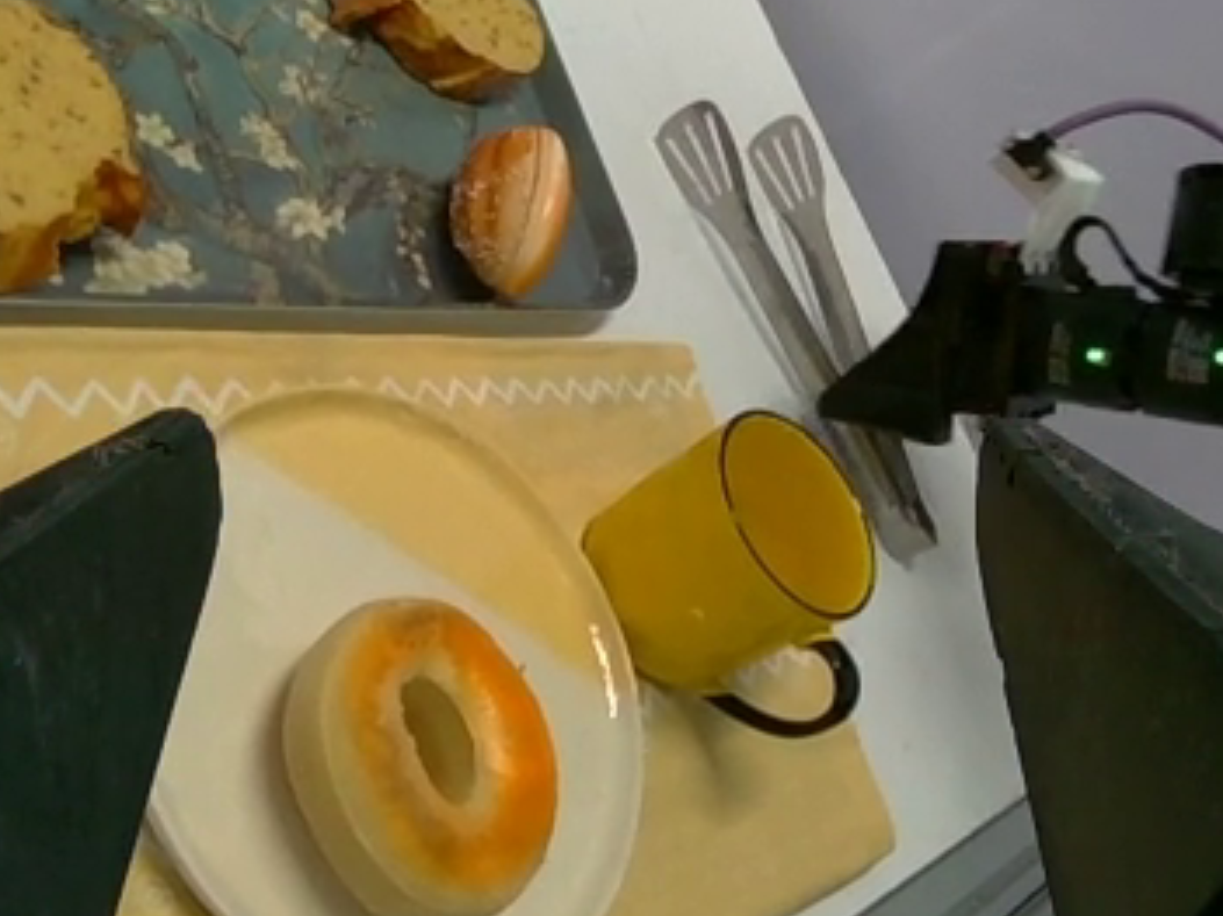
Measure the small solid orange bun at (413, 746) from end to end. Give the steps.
Actual size ≈ 9.5 cm
Edges: (343, 617), (502, 908)
Size in the image = sqrt((502 - 343)^2 + (908 - 617)^2) = 332 px
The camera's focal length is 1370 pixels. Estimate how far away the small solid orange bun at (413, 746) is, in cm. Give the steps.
Depth = focal length * actual size / size in the image = 1370 * 9.5 / 332 = 39.2 cm
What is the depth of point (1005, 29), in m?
0.921
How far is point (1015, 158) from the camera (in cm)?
68.8
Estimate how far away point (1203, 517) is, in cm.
83.4
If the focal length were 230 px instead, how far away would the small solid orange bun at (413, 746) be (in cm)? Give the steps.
Depth = focal length * actual size / size in the image = 230 * 9.5 / 332 = 6.6 cm
